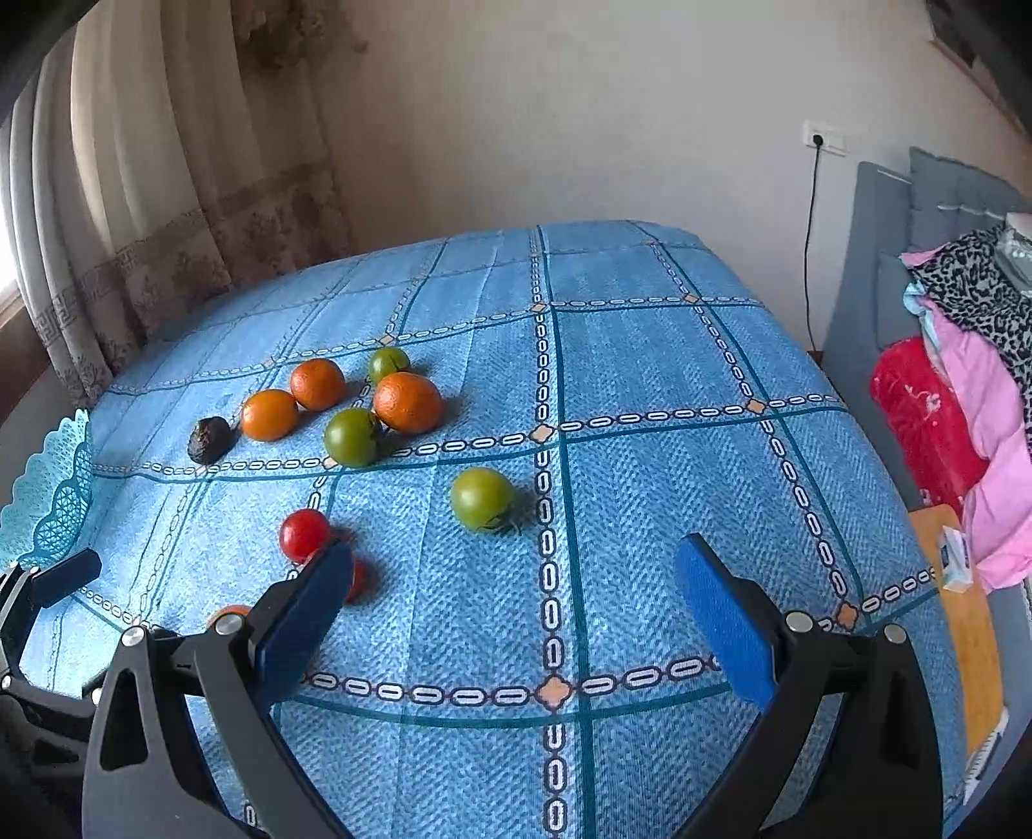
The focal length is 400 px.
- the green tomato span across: 1 inch
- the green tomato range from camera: 6 inches
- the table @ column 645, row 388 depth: 9 inches
